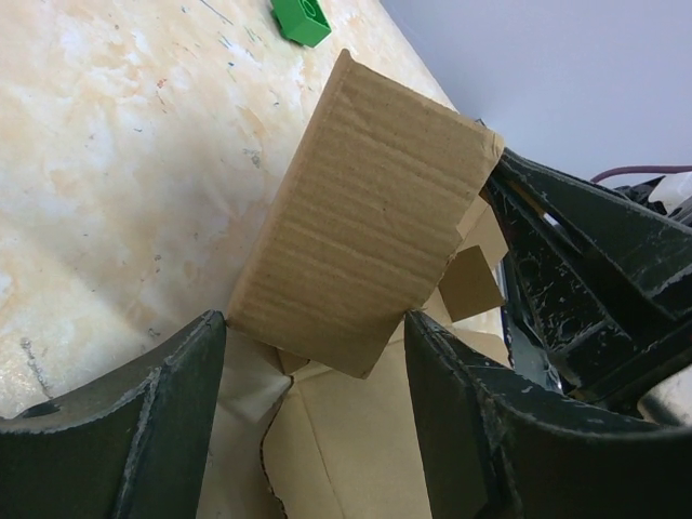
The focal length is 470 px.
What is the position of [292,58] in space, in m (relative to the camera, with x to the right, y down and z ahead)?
(-0.037, -0.136, 0.314)

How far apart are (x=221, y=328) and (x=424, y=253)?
6.3 centimetres

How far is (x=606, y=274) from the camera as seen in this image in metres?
0.154

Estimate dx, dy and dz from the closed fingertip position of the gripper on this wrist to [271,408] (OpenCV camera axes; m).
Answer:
(-0.017, 0.037, 0.025)

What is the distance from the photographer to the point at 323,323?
14.3 cm

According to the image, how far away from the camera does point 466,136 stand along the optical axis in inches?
5.05

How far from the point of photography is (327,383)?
20.0 cm

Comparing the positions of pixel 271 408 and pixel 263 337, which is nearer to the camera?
pixel 263 337

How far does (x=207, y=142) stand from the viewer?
209 millimetres

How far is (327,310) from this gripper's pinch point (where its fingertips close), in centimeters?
1.0

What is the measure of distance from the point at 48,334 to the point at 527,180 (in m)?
0.171

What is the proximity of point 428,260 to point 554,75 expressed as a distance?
26.29 inches

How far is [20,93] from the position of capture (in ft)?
0.472

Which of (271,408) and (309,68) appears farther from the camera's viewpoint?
(309,68)

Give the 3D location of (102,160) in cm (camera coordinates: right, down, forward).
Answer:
(-8.7, -3.5, 15.9)

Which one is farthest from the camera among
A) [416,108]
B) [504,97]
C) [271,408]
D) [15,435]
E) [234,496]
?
[504,97]

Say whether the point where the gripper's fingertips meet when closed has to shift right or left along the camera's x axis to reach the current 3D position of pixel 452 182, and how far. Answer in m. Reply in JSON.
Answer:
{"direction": "right", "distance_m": 0.040}

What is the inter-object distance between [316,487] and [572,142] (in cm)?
73.4

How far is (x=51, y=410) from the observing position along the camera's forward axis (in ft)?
0.226

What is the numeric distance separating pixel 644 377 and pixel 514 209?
0.075 metres

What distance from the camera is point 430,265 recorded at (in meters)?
0.140

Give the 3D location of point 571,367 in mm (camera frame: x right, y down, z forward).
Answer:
(66, 32, 142)

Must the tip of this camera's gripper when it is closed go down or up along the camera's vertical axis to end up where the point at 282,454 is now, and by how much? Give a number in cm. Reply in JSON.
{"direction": "down", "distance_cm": 5.1}

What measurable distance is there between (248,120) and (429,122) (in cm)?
14.2

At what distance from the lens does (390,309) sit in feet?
0.471

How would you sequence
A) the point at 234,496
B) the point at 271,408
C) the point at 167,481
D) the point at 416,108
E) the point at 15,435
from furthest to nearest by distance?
the point at 271,408 → the point at 234,496 → the point at 416,108 → the point at 167,481 → the point at 15,435

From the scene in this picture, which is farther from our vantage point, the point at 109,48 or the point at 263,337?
the point at 109,48
